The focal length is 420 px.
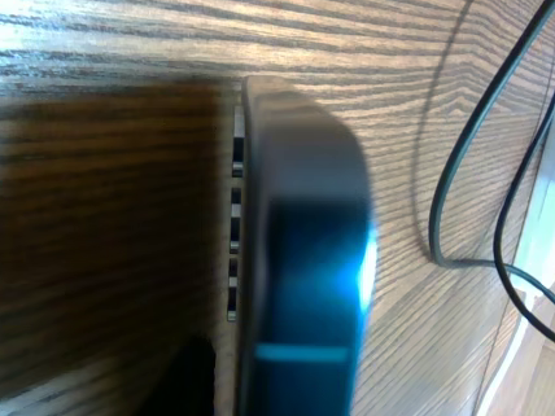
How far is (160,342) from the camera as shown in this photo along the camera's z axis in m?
0.102

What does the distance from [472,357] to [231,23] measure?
0.371m

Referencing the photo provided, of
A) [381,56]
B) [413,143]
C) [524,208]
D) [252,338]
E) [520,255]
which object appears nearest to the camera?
[252,338]

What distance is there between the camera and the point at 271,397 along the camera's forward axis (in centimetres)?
4.7

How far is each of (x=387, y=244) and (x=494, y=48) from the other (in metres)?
0.113

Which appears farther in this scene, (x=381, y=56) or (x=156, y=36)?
(x=381, y=56)

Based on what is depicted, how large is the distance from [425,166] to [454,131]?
0.090 feet

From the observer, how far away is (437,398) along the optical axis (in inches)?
12.77

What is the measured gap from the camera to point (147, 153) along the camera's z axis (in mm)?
85

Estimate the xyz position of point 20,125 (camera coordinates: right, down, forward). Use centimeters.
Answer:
(-4.3, -1.4, 6.5)

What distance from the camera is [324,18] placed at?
0.377 ft

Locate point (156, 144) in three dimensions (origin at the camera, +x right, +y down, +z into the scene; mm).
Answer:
(-25, -13, 86)

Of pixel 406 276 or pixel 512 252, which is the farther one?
pixel 512 252

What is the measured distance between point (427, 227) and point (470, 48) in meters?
0.082

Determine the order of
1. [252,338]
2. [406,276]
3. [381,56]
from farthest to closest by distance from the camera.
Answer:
[406,276] → [381,56] → [252,338]

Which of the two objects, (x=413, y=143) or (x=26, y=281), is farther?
(x=413, y=143)

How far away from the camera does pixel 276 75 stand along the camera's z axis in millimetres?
107

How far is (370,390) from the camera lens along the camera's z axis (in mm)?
218

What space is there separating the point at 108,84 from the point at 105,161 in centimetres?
1.4

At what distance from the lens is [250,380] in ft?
0.156

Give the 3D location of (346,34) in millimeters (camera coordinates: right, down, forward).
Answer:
(20, -50, 124)

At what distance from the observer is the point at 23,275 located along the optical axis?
0.237 ft
